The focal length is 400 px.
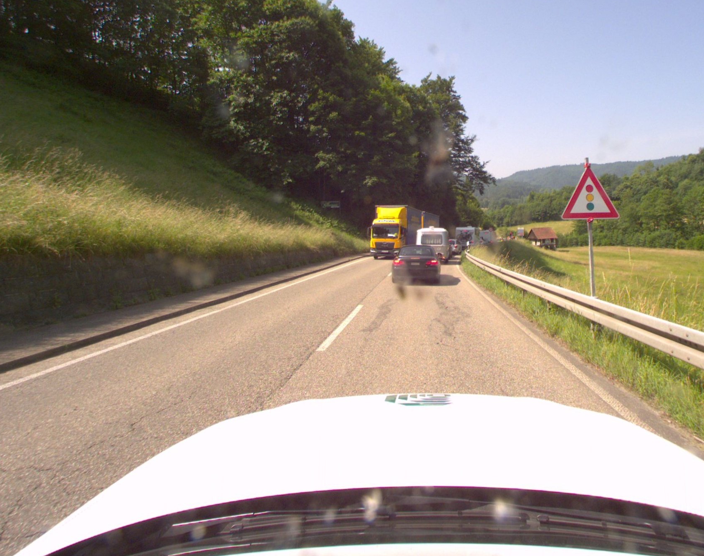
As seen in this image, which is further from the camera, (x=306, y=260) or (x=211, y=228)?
(x=306, y=260)

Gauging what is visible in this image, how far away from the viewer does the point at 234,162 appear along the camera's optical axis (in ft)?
140

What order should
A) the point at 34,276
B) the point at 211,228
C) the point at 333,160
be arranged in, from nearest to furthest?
the point at 34,276 < the point at 211,228 < the point at 333,160

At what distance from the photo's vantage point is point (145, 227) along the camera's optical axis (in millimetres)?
11576

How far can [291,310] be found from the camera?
9.39 m

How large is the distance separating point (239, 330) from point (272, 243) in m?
12.5

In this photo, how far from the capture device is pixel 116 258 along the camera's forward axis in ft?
33.5

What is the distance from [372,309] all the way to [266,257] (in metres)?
10.5

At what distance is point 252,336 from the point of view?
277 inches

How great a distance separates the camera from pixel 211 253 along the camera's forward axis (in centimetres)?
1421

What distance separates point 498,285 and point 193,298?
8096 millimetres

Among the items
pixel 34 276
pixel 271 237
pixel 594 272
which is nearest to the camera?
pixel 34 276

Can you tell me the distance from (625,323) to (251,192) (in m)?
35.9

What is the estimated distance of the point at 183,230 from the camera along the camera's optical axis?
1264cm

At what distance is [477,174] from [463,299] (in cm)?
6889

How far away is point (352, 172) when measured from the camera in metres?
40.5

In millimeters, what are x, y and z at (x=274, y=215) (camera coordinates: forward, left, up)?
(31613, 5623, 4720)

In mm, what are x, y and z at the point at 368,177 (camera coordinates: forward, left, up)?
(40712, -1888, 10095)

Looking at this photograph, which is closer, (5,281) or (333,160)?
(5,281)

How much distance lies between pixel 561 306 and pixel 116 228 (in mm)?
9830

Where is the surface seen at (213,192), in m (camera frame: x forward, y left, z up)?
(29.26, 9.32, 5.90)

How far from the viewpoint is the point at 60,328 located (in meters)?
7.69
